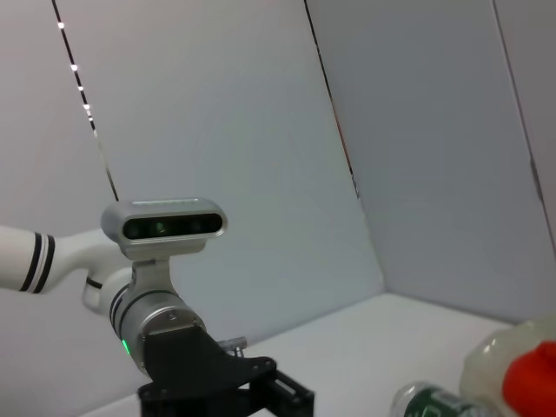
- What's the distance to the point at [486, 221] from the camera position in cm? No need to be exact.
= 67
- The point at [486, 221] is how far from the point at [188, 42] in cm? No need to be exact.
= 55
- Please report the distance between the lens and the point at [271, 135]. [cm] No need to be exact.
= 93
- From the point at [358, 342], how far is the point at [176, 130] in cm? No need to be exact.
= 45
